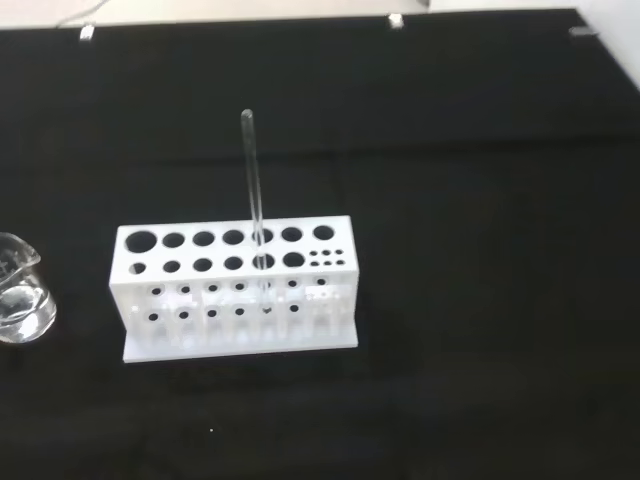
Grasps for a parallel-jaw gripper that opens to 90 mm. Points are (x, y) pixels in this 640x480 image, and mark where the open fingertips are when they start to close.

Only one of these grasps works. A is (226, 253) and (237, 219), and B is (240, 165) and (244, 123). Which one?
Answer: B

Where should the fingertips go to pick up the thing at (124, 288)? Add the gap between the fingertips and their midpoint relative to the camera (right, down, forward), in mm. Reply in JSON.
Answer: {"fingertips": [[232, 166], [237, 122]], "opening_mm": 53, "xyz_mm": [-70, -78, 492]}

